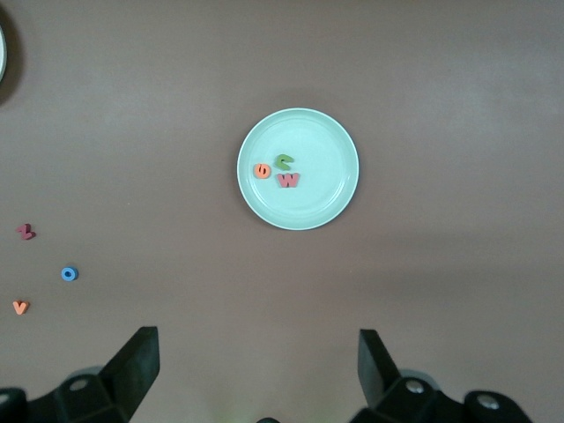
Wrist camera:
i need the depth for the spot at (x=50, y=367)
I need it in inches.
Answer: about 25.4 in
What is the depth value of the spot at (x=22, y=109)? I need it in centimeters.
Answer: about 56.2 cm
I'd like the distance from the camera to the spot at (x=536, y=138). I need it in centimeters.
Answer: about 57.1 cm
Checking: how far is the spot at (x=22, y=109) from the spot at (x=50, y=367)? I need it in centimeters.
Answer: about 47.3 cm
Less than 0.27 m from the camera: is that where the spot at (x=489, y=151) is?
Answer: no
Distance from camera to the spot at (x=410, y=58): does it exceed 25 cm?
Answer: yes
